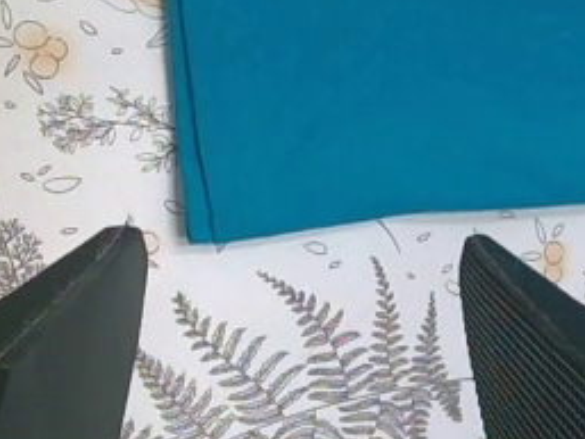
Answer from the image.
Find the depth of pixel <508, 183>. Approximately 33.1 centimetres.
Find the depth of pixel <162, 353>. Approximately 28.3 centimetres.
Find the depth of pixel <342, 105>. Approximately 30.0 centimetres.
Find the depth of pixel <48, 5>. Approximately 26.3 centimetres.
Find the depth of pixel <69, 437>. Approximately 11.0 centimetres.
